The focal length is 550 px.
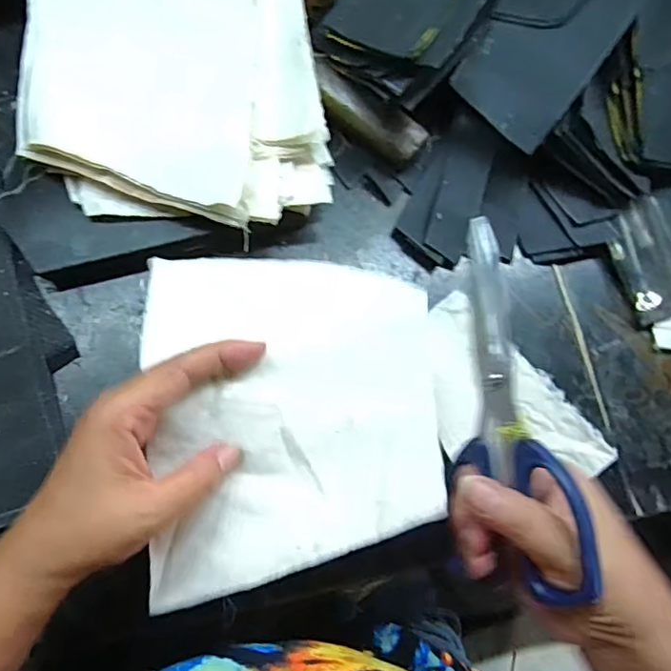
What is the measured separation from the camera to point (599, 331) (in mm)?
427

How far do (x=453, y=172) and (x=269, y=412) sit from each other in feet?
0.803

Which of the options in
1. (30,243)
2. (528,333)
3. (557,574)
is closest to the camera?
(557,574)

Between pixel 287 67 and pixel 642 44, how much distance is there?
8.99 inches

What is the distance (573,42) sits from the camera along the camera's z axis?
0.398 metres

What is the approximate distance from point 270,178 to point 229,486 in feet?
0.687

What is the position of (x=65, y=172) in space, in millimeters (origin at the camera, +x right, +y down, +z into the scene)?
(-193, -114, 376)

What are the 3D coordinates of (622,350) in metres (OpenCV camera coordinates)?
(0.200, 0.013, 0.424)

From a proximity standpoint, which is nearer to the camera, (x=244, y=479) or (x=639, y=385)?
(x=244, y=479)

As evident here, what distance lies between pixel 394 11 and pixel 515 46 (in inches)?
3.38

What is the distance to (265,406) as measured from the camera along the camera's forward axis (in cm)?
29.1

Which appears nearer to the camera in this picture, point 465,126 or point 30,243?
point 30,243

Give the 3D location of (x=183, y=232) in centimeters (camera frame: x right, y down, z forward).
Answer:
(-11.1, -7.3, 38.6)

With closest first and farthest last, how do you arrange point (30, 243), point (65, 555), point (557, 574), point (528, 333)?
1. point (65, 555)
2. point (557, 574)
3. point (30, 243)
4. point (528, 333)

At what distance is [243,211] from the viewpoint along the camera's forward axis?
365 mm

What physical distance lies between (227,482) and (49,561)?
95 millimetres

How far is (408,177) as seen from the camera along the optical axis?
0.440 m

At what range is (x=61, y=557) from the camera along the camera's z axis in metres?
0.234

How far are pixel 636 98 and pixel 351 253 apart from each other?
0.684ft

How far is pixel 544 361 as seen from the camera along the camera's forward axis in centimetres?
41.1

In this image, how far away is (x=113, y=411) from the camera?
24.8 centimetres

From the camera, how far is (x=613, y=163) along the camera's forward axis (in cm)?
41.3

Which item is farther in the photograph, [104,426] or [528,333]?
[528,333]
